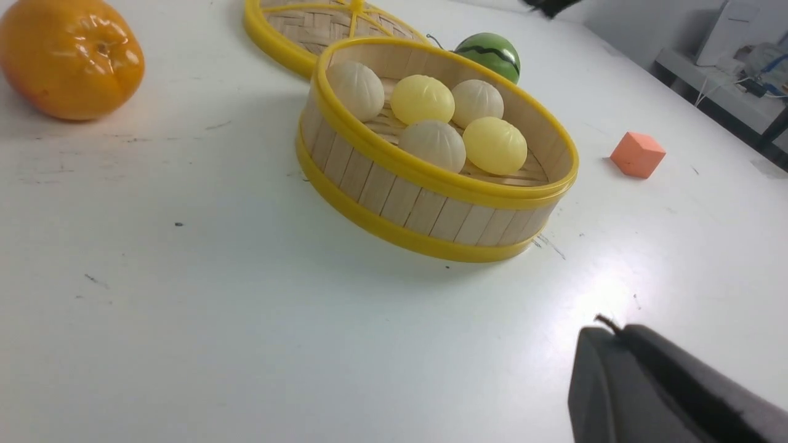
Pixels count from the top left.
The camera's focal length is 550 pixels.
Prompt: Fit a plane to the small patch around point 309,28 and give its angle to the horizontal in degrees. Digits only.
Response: 14

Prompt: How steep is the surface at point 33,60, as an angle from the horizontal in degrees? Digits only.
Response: 74

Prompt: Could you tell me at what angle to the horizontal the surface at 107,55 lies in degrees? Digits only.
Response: 50

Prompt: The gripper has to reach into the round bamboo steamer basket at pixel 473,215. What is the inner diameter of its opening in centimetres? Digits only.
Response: 21

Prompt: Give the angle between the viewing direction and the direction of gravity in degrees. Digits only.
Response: 54

